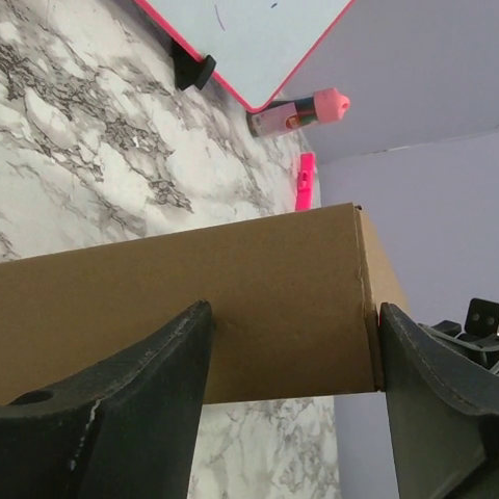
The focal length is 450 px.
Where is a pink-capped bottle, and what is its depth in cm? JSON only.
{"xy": [321, 108], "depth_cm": 57.6}
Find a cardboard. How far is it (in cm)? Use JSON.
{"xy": [33, 316], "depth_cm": 17.0}
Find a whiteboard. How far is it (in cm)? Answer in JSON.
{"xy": [260, 35], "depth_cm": 44.7}
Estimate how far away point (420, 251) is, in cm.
95.2
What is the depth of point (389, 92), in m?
0.83
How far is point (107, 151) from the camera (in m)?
0.31
